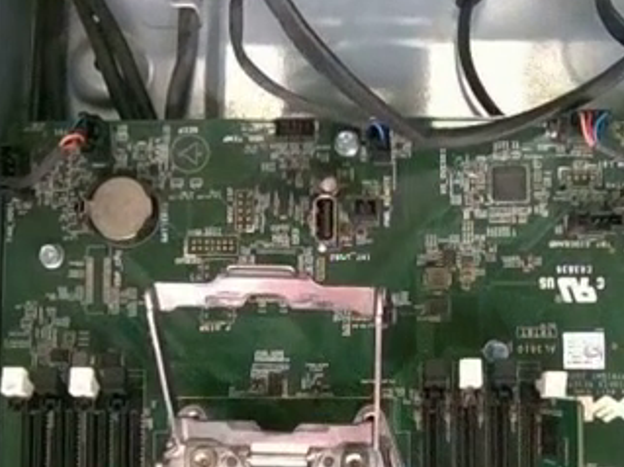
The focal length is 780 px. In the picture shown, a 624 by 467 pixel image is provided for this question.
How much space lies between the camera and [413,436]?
23.5 centimetres

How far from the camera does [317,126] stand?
0.254m

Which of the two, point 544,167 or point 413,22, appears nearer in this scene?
point 544,167

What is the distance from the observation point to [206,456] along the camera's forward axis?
9.23 inches

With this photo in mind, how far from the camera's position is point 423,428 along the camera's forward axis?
233 mm

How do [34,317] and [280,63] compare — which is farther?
[280,63]

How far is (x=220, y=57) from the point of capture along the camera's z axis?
277 millimetres

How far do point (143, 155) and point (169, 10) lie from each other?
5.9 cm

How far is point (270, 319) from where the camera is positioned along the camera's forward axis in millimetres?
245

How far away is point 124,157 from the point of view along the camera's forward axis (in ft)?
0.848

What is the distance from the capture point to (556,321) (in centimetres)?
23.7

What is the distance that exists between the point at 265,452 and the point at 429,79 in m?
0.135

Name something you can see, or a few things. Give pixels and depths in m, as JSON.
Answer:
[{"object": "cpu cover", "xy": [265, 288], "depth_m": 0.246}]

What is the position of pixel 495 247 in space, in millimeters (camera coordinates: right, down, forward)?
(58, 4, 243)

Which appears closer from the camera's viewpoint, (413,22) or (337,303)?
(337,303)

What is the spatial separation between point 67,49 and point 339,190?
0.111 metres

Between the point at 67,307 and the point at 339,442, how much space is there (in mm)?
97

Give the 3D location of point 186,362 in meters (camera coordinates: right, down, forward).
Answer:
(-0.039, 0.041, 0.245)
